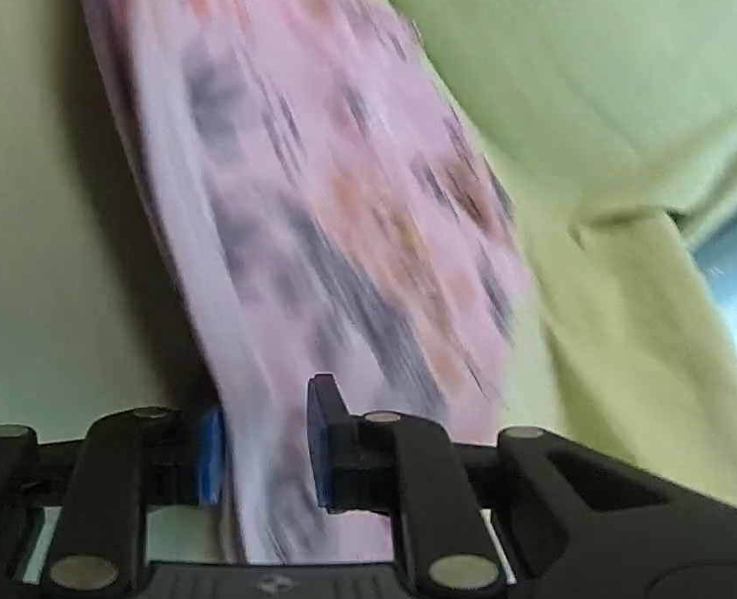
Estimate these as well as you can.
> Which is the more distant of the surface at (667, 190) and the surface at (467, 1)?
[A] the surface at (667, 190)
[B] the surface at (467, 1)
[A]
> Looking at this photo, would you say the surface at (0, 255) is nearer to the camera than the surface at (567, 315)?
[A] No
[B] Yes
[B]
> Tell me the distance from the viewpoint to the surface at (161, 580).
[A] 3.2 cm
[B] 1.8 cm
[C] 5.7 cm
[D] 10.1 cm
[C]
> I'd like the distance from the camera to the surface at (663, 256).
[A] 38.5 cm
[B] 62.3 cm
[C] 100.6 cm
[B]
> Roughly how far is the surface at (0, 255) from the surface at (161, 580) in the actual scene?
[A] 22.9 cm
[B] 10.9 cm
[B]
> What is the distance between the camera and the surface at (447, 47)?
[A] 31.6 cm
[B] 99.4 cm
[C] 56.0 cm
[C]
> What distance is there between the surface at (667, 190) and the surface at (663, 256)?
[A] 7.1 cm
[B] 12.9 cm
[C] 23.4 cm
[A]
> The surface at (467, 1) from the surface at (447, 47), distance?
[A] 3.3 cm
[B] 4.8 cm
[B]
